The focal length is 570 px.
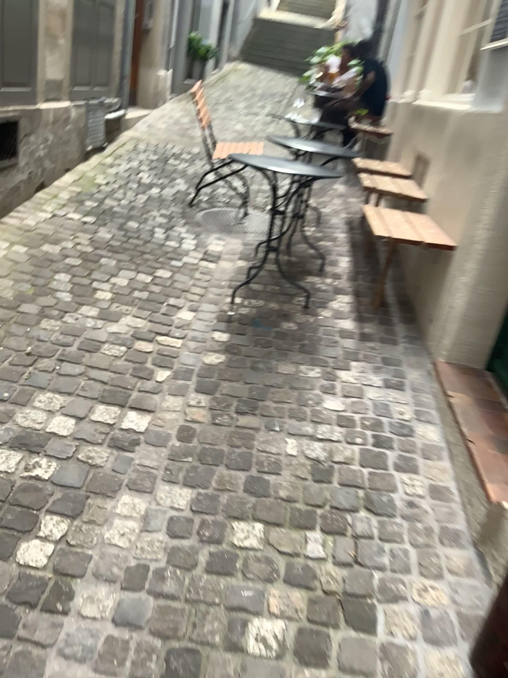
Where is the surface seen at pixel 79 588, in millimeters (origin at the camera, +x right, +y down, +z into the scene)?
(-463, 683, 1514)

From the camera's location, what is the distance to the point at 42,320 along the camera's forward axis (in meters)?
2.58

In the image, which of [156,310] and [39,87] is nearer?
[156,310]

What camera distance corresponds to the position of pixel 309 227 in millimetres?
4340

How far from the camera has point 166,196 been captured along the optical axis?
14.5 ft

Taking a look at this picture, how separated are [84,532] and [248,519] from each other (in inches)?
19.5

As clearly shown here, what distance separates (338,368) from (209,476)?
92cm

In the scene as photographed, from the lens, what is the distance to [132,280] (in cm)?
310

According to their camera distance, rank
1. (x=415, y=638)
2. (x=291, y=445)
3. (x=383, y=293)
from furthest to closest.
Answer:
(x=383, y=293) → (x=291, y=445) → (x=415, y=638)

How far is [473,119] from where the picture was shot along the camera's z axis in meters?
2.70

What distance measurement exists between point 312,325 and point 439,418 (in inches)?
34.0

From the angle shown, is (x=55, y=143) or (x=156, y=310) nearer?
(x=156, y=310)

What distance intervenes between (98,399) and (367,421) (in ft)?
3.50

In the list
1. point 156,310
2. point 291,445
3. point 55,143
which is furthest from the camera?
point 55,143

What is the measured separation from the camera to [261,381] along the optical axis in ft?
8.09

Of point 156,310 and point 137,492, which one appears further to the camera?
point 156,310

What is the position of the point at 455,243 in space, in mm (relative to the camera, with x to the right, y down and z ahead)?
(989, -430, 2777)

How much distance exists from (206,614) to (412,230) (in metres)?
2.04

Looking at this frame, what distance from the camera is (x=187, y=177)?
16.2 ft

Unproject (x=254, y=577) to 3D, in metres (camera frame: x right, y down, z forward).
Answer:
(0.00, 0.69, 1.61)

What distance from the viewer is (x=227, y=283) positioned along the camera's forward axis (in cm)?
329

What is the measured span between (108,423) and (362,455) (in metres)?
0.94

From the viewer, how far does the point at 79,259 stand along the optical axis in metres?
3.19
